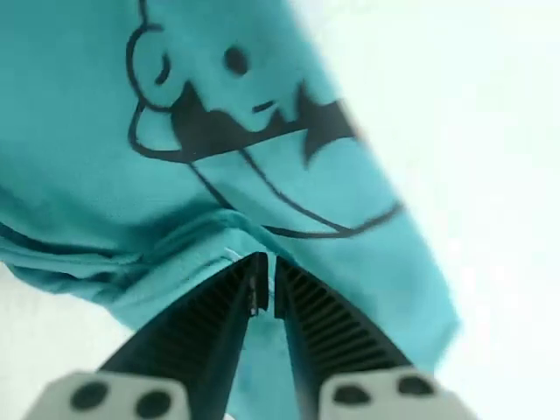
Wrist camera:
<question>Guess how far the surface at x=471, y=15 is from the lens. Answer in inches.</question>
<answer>Roughly 5.9 inches from the viewpoint.</answer>
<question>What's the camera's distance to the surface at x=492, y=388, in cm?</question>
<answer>Approximately 21.1 centimetres.</answer>
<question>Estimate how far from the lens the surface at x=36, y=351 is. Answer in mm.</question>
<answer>Estimated at 164 millimetres.</answer>
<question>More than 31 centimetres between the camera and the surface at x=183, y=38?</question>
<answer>No.</answer>
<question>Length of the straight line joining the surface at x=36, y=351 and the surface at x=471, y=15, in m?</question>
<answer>About 0.219 metres, straight-line.</answer>
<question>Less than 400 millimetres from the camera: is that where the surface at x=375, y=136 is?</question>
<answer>Yes.</answer>
